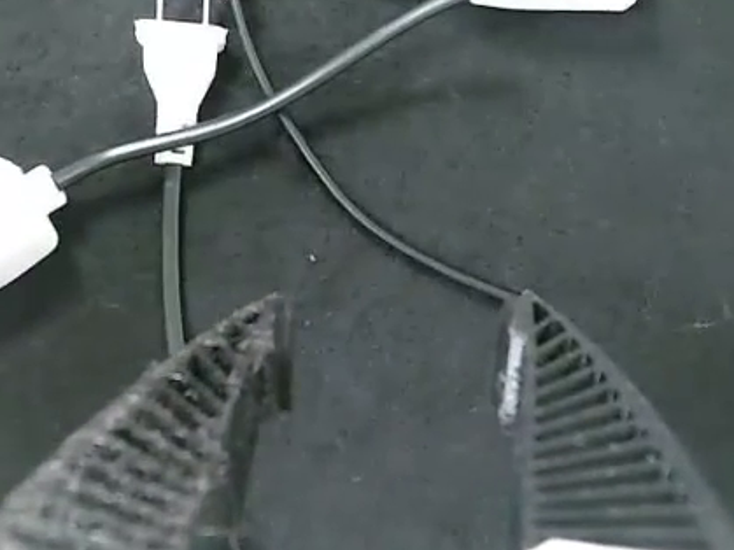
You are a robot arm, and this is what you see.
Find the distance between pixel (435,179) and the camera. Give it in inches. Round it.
9 in
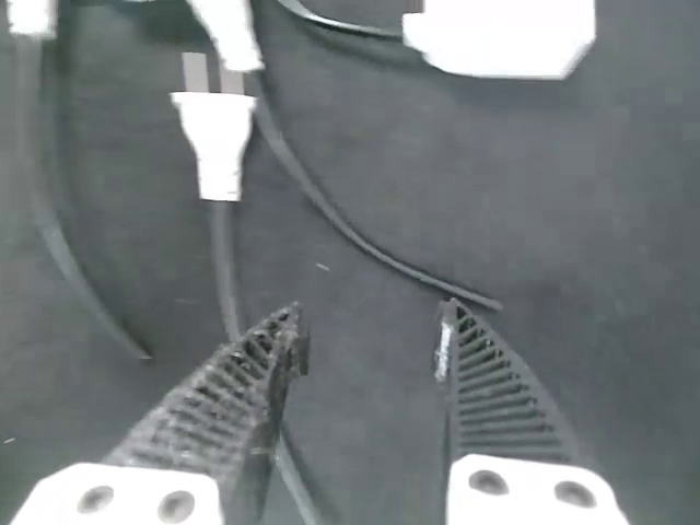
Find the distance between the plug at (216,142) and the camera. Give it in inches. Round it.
7 in
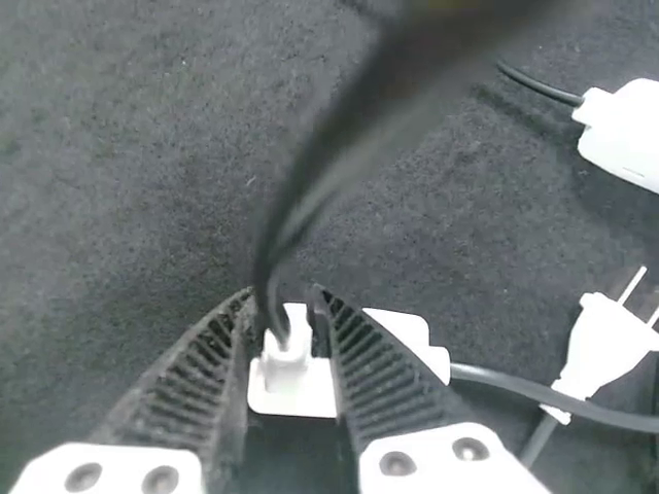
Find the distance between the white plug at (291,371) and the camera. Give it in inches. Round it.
5 in
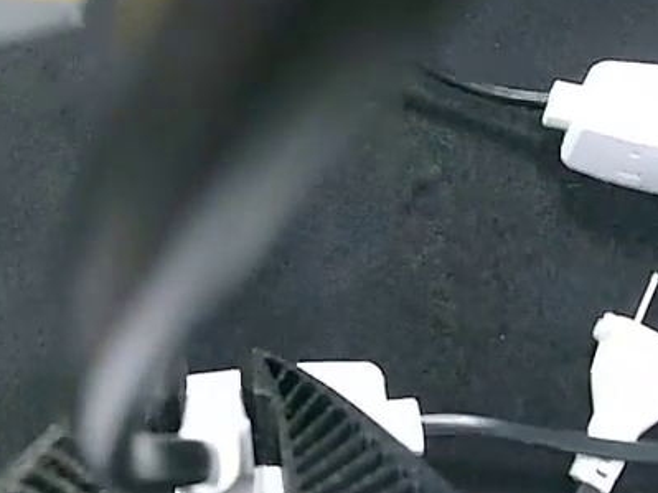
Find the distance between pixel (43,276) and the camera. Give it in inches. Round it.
8 in
